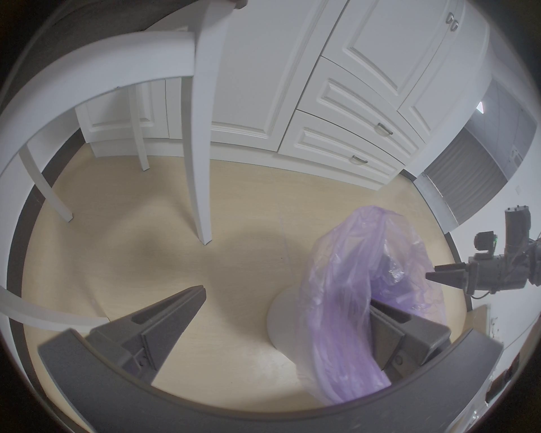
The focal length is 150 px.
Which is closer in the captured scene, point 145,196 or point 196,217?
point 196,217

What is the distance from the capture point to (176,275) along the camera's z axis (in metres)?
0.29

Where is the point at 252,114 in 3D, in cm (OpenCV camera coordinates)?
(-5.5, -32.5, 40.0)

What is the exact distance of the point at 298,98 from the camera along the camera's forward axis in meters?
0.37

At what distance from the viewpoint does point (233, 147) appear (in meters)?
0.51

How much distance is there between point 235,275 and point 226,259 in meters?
0.05

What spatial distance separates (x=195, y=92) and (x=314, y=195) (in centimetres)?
56.8

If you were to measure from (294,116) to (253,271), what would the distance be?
0.49 metres

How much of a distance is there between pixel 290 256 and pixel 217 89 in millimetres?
531

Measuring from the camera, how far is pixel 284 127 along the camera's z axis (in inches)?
17.85

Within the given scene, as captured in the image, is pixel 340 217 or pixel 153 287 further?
pixel 340 217

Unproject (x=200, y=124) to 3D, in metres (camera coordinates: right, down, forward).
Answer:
(-0.072, -0.096, 0.126)

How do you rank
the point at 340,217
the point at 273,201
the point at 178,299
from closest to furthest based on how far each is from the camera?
1. the point at 178,299
2. the point at 273,201
3. the point at 340,217

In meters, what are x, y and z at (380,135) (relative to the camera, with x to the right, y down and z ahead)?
(0.476, -0.355, 0.487)

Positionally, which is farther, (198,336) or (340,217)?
(340,217)

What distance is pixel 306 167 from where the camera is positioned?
641 millimetres

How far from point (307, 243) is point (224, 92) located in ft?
1.72

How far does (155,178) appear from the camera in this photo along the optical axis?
0.41m

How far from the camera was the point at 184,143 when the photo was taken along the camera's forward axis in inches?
5.74

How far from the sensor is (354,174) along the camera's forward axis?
71.2 centimetres

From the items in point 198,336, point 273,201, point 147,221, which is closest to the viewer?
point 198,336

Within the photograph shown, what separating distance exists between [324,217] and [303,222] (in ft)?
0.36

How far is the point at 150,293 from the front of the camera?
24.9cm
